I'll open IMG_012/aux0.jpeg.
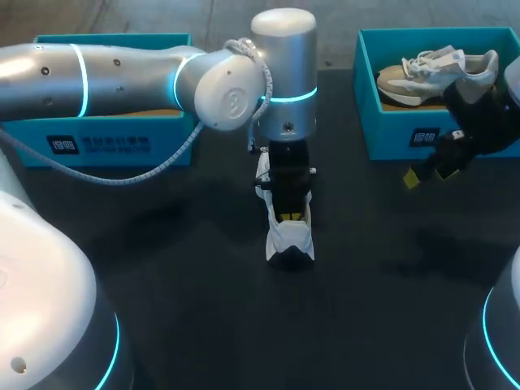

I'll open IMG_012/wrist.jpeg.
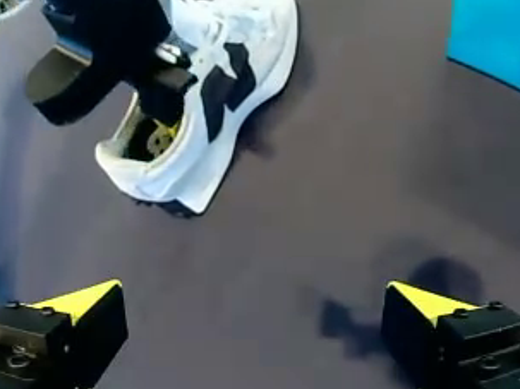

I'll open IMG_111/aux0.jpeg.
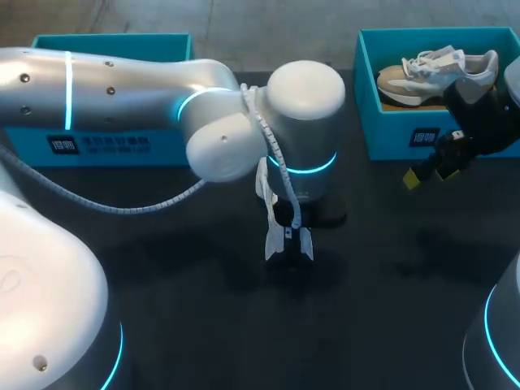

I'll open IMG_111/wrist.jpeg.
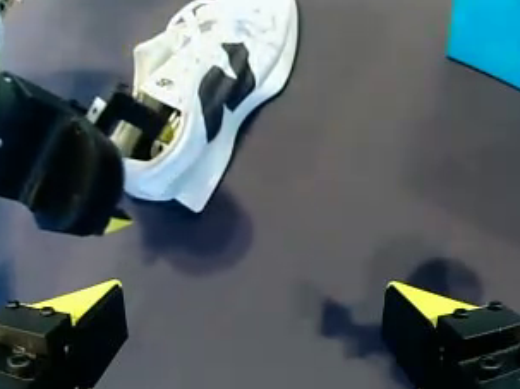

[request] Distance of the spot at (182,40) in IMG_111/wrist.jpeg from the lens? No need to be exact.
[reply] Somewhere near 311 mm.
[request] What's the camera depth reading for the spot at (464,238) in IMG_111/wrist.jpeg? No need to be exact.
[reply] Roughly 282 mm.
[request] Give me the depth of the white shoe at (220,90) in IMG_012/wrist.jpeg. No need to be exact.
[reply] It's roughly 316 mm from the lens.
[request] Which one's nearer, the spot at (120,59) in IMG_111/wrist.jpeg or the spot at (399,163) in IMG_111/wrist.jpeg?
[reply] The spot at (399,163) in IMG_111/wrist.jpeg sits closer.
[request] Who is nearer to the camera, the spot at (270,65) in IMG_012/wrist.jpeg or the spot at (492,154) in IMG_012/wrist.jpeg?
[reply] I'd say the spot at (492,154) in IMG_012/wrist.jpeg.
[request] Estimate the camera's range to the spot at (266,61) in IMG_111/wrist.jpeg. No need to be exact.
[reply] Approximately 339 mm.
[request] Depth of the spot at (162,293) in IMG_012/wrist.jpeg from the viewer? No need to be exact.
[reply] Depth: 376 mm.
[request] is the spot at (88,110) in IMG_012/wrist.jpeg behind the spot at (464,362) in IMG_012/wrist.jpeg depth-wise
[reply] yes
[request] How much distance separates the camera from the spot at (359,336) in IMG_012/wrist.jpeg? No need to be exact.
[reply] 298 mm.
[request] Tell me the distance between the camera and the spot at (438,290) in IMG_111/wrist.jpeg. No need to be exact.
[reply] The spot at (438,290) in IMG_111/wrist.jpeg sits about 282 mm away.
